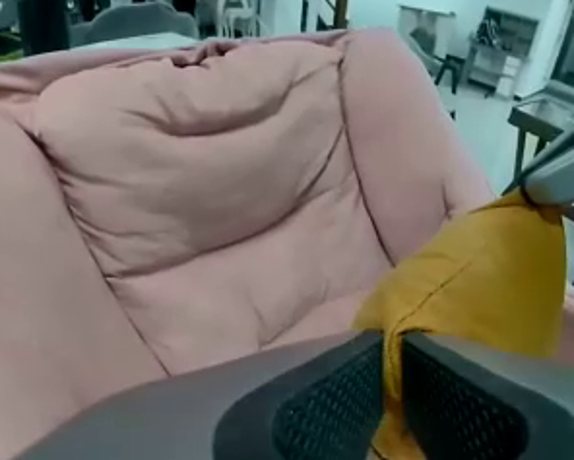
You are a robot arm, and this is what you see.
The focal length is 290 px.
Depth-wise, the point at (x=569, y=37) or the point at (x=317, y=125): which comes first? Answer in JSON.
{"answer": "point at (x=317, y=125)"}
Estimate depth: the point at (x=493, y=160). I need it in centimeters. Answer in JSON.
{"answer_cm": 190.5}
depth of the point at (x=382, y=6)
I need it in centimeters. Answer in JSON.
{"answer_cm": 413.9}
